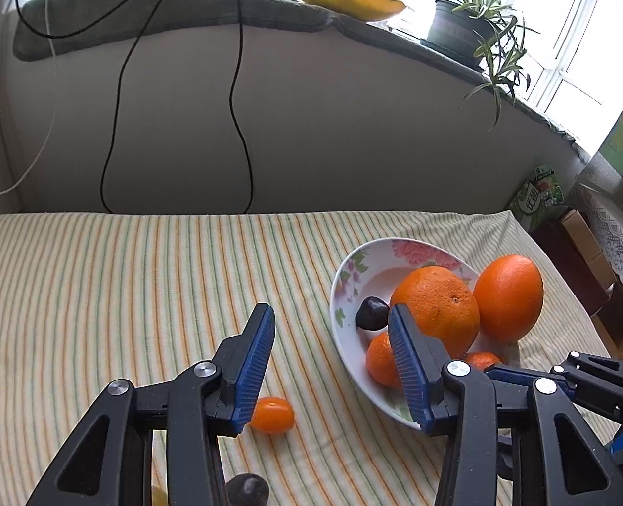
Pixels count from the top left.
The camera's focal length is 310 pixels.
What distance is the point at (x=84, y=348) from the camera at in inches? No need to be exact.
6
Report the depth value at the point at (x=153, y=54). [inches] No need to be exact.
10
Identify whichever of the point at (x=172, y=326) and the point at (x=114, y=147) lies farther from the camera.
point at (x=114, y=147)
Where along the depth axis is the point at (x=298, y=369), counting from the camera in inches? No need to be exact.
8
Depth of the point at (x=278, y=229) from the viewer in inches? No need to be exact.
11
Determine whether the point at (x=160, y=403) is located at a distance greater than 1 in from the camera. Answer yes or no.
yes
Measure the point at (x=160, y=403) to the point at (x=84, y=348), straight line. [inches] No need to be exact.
6
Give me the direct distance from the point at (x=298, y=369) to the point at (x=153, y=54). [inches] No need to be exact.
14
